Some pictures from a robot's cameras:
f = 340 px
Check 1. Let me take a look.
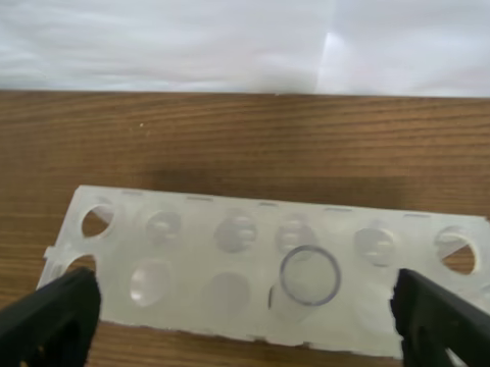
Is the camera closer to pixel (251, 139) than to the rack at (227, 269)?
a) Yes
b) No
b) No
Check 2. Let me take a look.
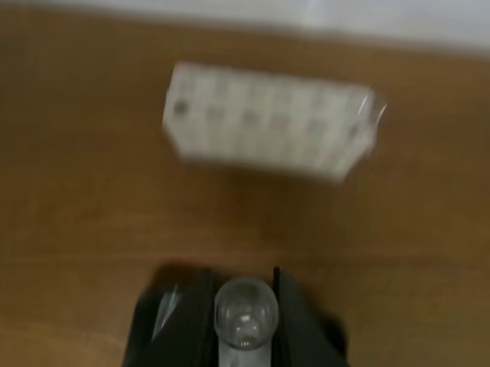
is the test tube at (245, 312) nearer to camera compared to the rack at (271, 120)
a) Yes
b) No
a) Yes
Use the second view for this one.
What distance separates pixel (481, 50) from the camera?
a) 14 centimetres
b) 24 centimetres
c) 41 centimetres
c) 41 centimetres
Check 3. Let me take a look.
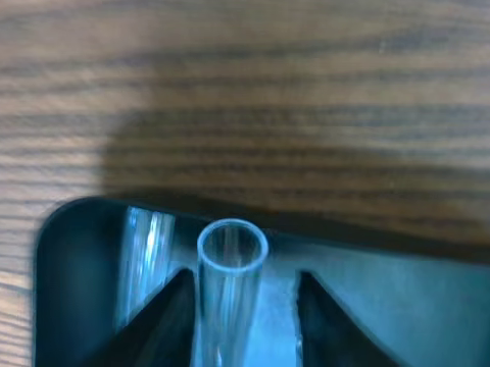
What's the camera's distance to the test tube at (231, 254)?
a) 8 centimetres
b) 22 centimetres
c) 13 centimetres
c) 13 centimetres
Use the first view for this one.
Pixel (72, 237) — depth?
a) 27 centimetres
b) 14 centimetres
b) 14 centimetres
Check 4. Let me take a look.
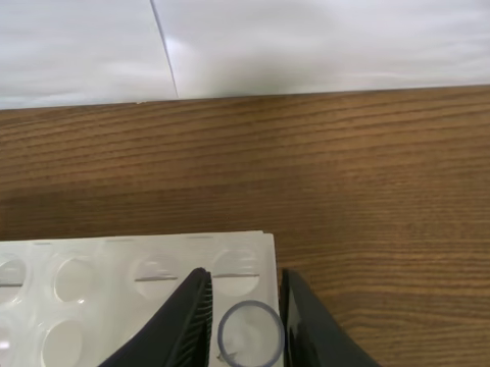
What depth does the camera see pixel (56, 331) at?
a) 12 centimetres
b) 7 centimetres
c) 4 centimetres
a) 12 centimetres
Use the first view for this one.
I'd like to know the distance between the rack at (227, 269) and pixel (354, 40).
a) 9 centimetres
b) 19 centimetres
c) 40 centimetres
b) 19 centimetres
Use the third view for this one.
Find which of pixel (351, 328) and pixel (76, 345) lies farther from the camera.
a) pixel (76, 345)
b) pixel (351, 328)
a) pixel (76, 345)
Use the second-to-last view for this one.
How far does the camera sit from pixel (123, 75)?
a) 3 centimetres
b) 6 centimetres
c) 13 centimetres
c) 13 centimetres
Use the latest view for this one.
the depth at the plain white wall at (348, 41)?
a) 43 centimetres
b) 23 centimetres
b) 23 centimetres
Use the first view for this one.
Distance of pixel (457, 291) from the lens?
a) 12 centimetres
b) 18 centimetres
a) 12 centimetres
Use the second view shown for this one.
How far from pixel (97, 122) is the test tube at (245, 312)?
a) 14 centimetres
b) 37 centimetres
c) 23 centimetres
b) 37 centimetres
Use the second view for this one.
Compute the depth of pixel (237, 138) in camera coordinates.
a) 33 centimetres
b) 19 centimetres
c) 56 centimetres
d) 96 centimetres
a) 33 centimetres
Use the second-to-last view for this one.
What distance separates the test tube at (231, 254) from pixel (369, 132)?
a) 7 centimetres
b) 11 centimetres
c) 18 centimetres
a) 7 centimetres
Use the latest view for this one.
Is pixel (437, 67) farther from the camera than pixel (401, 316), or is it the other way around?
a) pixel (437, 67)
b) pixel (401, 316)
a) pixel (437, 67)
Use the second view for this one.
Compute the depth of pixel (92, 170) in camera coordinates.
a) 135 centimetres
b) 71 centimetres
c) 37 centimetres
c) 37 centimetres
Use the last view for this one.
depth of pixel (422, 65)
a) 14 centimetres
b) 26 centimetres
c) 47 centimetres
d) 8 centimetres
b) 26 centimetres
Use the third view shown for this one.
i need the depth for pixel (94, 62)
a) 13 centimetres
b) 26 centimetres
a) 13 centimetres
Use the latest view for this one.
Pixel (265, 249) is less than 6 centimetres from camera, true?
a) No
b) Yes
a) No
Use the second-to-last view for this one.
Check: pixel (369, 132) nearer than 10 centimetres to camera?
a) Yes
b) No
b) No
